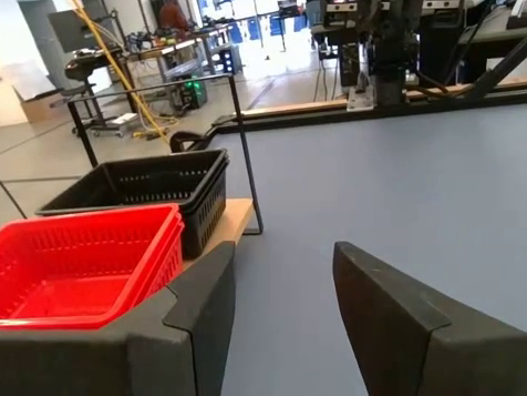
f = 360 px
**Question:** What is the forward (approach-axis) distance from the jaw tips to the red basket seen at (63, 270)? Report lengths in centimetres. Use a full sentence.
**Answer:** Only counting the approach direction, the red basket seen at (63, 270) is forward of the fingertip plane by 15.9 centimetres.

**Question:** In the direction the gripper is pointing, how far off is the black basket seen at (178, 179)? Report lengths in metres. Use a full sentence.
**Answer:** The approach-axis offset between the TCP and the black basket seen at (178, 179) is 0.264 metres.

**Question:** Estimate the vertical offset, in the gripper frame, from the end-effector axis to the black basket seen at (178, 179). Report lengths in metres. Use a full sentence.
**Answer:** The up/down offset of the black basket seen at (178, 179) from the tool axis, in the gripper's frame, is 0.052 metres down.

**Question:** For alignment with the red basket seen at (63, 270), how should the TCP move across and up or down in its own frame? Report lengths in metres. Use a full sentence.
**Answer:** The in-plane displacement from the gripper axis to the red basket seen at (63, 270) amounts to 0.166 metres left and 0.099 metres down.

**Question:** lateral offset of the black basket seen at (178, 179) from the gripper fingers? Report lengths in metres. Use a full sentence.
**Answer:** Compared with the fingertips, the black basket seen at (178, 179) sits off to the side by 0.088 metres left.

